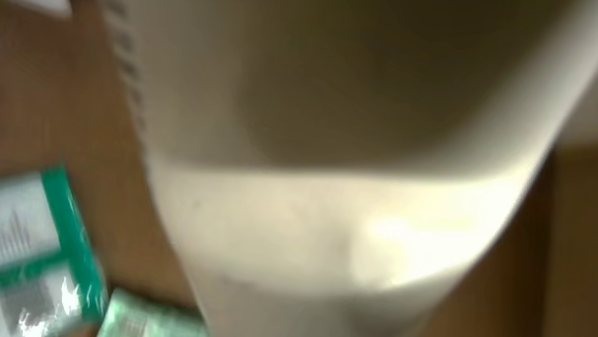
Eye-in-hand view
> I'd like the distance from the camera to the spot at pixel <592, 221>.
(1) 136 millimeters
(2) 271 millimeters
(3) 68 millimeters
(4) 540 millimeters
(4)
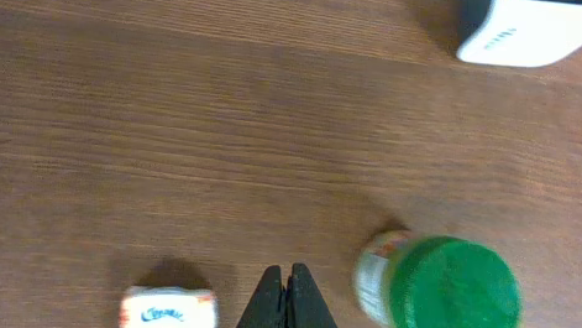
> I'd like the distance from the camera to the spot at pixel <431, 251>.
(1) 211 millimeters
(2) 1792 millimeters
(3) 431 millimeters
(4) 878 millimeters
(1)
